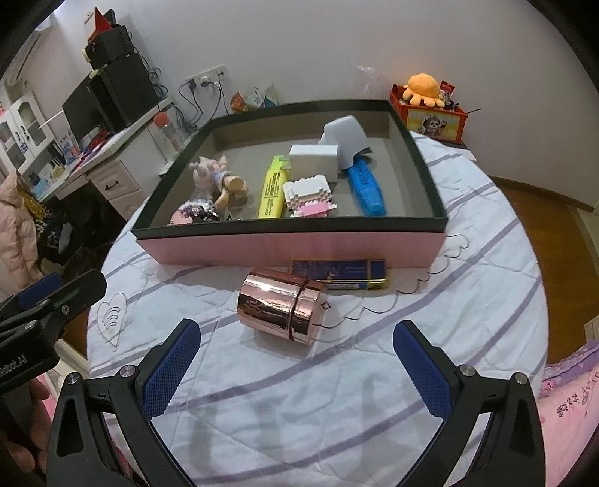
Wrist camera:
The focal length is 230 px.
depth to the pig figurine at (219, 180)	0.225 metres.
depth of the flat blue-and-gold case at (341, 274)	0.176 metres.
the brick-built toy at (309, 197) range from camera	0.205 metres.
camera depth of the striped tablecloth at (487, 300)	0.145 metres.
the spot at pixel (416, 241) depth	0.151 metres.
distance camera to the spot at pixel (389, 238)	0.153 metres.
